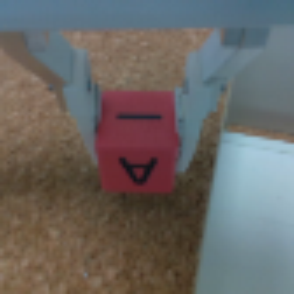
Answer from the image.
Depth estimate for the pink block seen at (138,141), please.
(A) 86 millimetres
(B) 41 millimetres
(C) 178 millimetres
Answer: C
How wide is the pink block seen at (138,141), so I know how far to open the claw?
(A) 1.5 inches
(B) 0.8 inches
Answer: A
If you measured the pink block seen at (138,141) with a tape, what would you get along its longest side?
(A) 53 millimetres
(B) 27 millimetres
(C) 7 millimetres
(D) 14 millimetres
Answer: A
